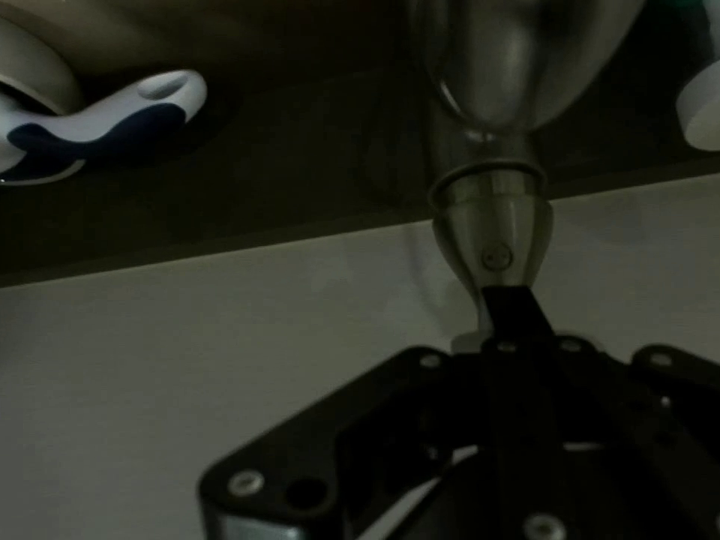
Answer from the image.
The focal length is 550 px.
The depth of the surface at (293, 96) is 36.3 cm.
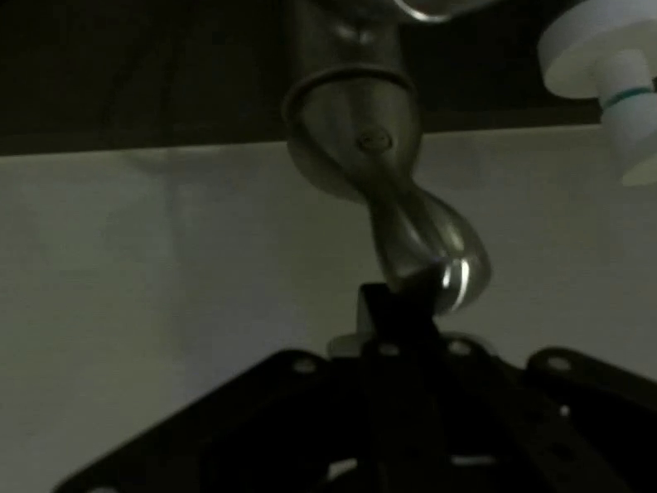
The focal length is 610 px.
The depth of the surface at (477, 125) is 34.4 cm.
